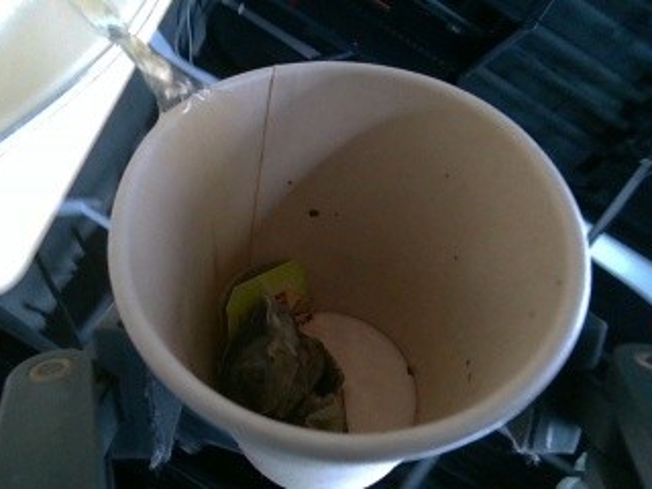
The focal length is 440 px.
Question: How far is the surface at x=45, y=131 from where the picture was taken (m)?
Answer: 0.335 m or so.

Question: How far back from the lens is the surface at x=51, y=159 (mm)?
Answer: Approximately 365 mm.

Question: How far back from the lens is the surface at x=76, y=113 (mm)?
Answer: The surface at x=76, y=113 sits about 360 mm away.

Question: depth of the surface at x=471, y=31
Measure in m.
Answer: Depth: 1.817 m.

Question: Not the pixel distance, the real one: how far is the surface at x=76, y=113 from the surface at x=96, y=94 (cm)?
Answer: Around 2.6 cm.

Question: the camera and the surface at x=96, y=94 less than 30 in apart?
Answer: yes

